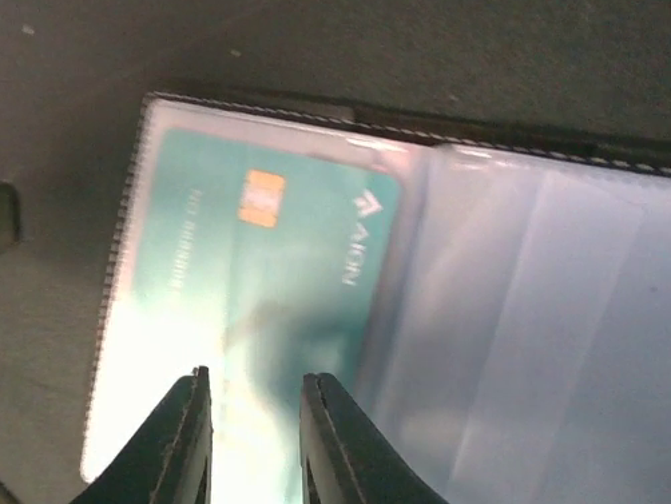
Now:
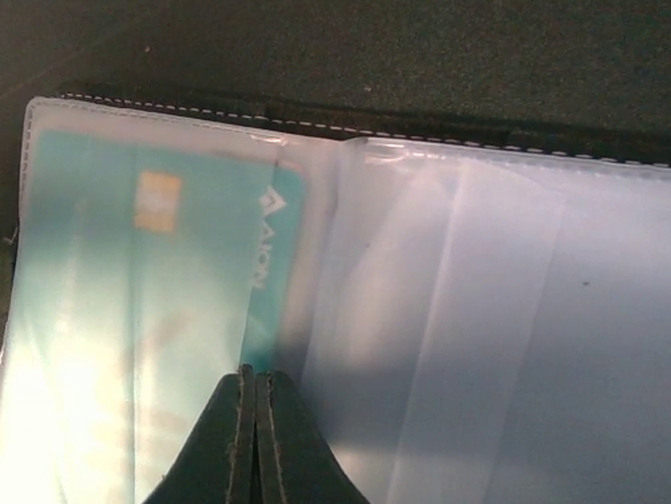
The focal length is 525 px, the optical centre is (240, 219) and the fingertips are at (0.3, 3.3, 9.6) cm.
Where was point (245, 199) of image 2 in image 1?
[342, 200]
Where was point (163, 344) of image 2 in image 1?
[259, 328]
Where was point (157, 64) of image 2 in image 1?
[243, 67]
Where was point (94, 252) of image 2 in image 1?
[201, 239]
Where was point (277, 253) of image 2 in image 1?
[370, 253]
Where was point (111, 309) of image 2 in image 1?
[214, 292]
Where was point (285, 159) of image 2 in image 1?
[380, 164]
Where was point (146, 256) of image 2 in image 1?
[248, 246]
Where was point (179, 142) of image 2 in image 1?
[284, 144]
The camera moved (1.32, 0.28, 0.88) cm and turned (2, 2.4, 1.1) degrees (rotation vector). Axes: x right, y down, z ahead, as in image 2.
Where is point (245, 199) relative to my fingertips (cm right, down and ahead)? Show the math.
In image 1: (342, 200)
Lens distortion: small
With the camera's turn undone = (342, 200) rotated by (-2, -2.4, -1.1) degrees = (319, 217)
Parallax in x = 319 − 245 = 74 px
Pixels from centre = 319 − 240 = 79 px
Depth = (focal length × move right − pixels from centre × move ahead) / parallax = (525 × 1.32 − 79 × 0.88) / 74 = (693 − 69.52) / 74 = 623.48 / 74 = 8.4 cm
Right of the camera = (x − centre x) × depth / focal length = (245 − 240) × 8.4 / 525 = 0.1 cm
Down from the camera = (y − centre y) × depth / focal length = (199 − 219) × 8.4 / 525 = -0.3 cm
Offset = (right, down, depth) − fingertips = (0.1, -0.3, 8.4) − (0.3, 3.3, 9.6) = (-0.2, -3.6, -1.2) cm
Is that point where the fingertips would close? no
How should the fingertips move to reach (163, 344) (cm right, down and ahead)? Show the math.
In image 1: (259, 328)
Lens distortion: small
With the camera's turn undone = (259, 328) rotated by (-2, -2.4, -1.1) degrees = (239, 347)
Parallax in x = 239 − 163 = 76 px
Pixels from centre = 239 − 240 = -1 px
Depth = (focal length × move right − pixels from centre × move ahead) / parallax = (525 × 1.32 − (-1) × 0.88) / 76 = (693 − (-0.88)) / 76 = 693.88 / 76 = 9.1 cm
Right of the camera = (x − centre x) × depth / focal length = (163 − 240) × 9.1 / 525 = -1.3 cm
Down from the camera = (y − centre y) × depth / focal length = (344 − 219) × 9.1 / 525 = 2.2 cm
Offset = (right, down, depth) − fingertips = (-1.3, 2.2, 9.1) − (0.3, 3.3, 9.6) = (-1.6, -1.1, -0.5) cm
Is that point where the fingertips would close? maybe
